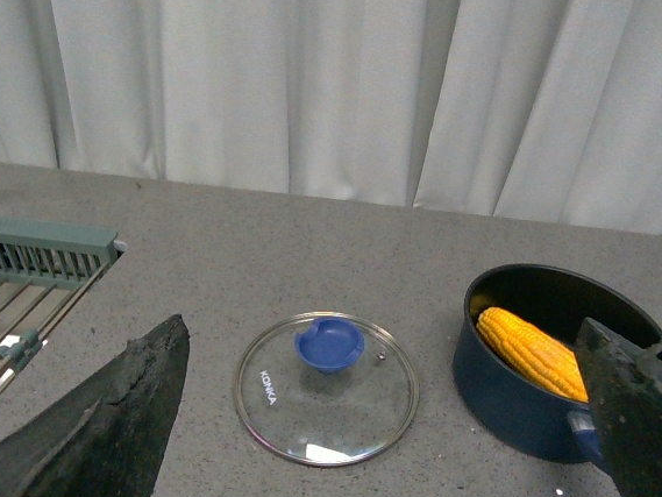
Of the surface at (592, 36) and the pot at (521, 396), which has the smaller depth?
pot at (521, 396)
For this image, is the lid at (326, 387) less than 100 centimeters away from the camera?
yes
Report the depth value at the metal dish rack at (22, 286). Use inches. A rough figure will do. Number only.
25
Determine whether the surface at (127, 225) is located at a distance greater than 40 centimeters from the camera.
yes
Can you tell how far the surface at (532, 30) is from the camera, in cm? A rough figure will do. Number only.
58
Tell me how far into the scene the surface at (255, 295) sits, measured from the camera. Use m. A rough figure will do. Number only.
0.53
